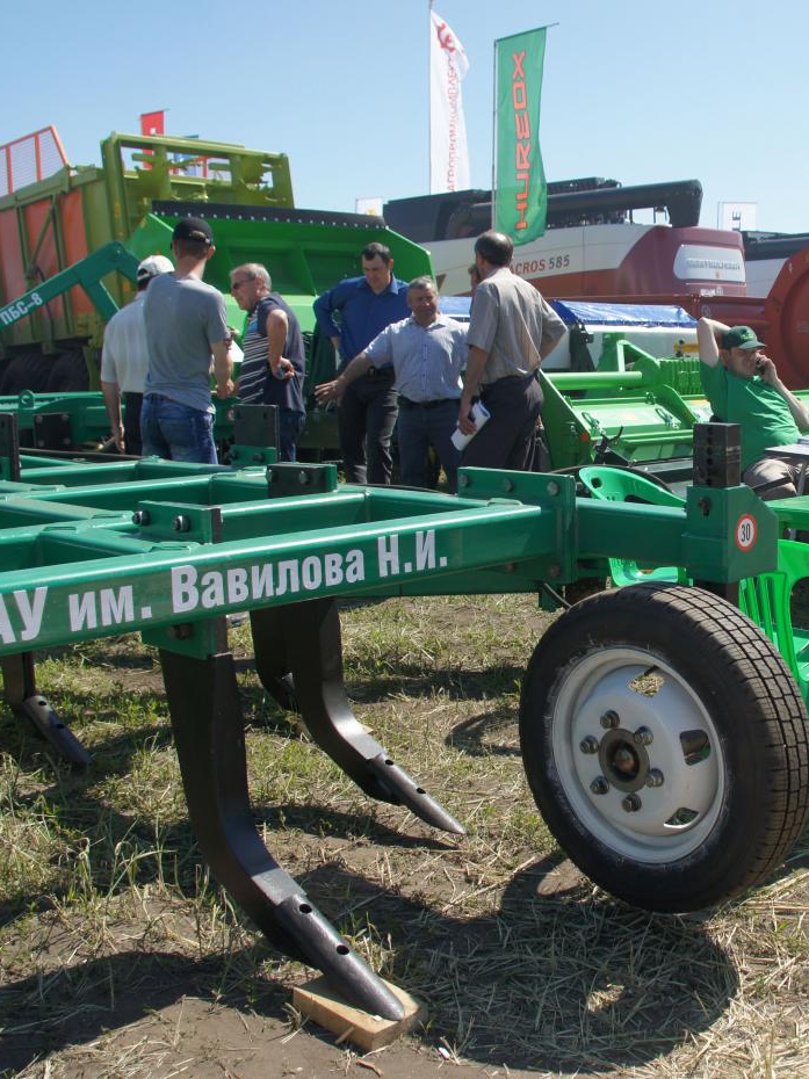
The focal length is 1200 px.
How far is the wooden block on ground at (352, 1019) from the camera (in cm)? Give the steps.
Edge pixels: (294, 1009), (420, 1010)
True size: about 22.5 cm
Size in the image = sqrt((420 - 294)^2 + (1010 - 1009)^2) = 126 px
Distance = focal length * true size / size in the image = 1200 * 22.5 / 126 = 214.3 cm
